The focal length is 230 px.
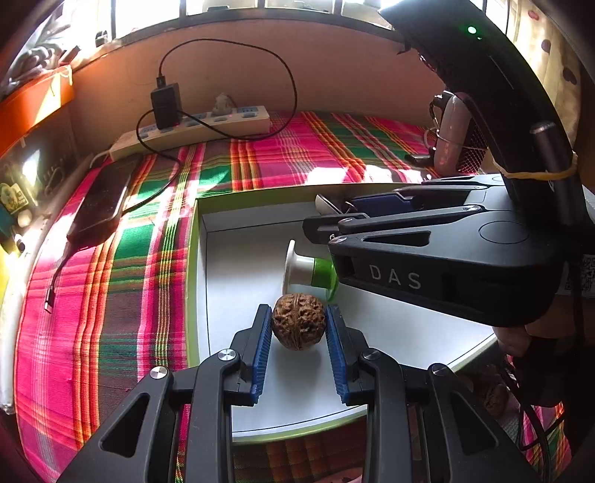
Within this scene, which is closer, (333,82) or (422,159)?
(422,159)

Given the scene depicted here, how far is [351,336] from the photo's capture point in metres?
0.090

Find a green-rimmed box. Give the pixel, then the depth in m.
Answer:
(193, 268), 0.120 m

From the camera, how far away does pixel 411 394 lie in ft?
0.201

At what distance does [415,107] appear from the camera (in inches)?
16.37

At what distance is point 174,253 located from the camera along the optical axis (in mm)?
158

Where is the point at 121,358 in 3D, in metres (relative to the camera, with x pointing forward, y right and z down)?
(0.105, -0.115, 0.069)

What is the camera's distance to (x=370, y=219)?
3.96 inches

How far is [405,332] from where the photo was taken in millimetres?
133

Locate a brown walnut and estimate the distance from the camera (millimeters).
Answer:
(298,326), 106 millimeters

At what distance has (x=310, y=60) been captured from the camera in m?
0.312

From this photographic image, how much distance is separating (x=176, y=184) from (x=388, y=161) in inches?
10.61

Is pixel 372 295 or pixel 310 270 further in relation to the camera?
pixel 372 295

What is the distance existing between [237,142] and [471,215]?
0.292 m

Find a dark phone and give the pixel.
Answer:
[102, 199]

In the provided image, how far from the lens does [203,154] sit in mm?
258

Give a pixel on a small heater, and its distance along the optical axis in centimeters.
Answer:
[456,139], 22.3 centimeters

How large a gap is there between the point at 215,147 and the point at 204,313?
233 millimetres

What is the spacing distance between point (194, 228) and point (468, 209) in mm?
144

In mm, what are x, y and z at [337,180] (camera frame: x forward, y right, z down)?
(232, 42, -76)

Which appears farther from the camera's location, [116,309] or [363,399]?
[116,309]
